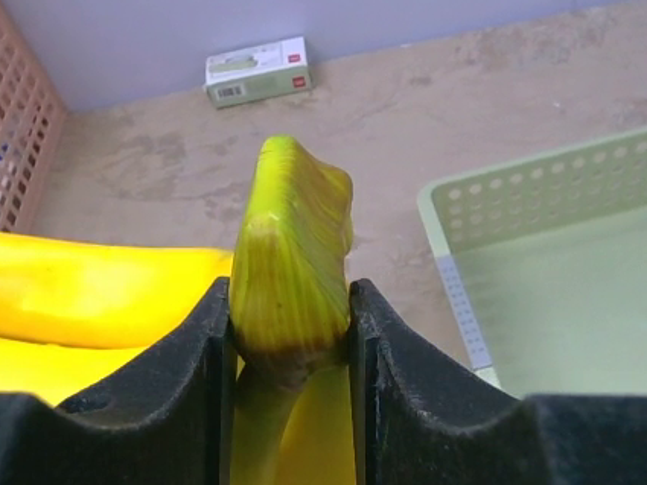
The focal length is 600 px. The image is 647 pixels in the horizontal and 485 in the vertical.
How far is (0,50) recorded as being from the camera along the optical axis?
59.5 centimetres

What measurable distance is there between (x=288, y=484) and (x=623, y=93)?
0.539m

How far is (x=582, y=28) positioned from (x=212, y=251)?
0.581m

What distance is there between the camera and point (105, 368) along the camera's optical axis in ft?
0.517

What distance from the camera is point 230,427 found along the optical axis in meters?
0.112

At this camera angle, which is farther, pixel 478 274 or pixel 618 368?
pixel 478 274

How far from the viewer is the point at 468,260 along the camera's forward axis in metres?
0.469

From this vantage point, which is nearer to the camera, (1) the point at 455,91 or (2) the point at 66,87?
(1) the point at 455,91

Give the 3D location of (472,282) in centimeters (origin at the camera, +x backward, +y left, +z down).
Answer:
(-45.9, -11.3, 3.0)

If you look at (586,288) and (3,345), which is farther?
(586,288)

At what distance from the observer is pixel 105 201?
0.599 meters

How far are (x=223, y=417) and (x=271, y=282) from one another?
26mm

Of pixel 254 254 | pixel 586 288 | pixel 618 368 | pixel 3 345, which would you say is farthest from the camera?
pixel 586 288

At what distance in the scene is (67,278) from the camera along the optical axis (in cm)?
17.8

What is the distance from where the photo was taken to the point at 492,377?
32.9 cm

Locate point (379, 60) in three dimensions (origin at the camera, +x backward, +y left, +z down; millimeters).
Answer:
(-656, -61, -201)

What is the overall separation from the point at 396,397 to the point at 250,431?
5.8 cm

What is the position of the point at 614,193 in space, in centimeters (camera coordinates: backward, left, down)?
(-45.3, -21.8, -3.7)

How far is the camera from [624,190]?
0.453 metres

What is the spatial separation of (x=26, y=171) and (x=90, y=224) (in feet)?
0.328

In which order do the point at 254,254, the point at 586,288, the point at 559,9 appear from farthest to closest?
1. the point at 559,9
2. the point at 586,288
3. the point at 254,254

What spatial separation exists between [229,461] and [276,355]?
2.1cm

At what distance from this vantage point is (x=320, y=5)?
0.632 meters
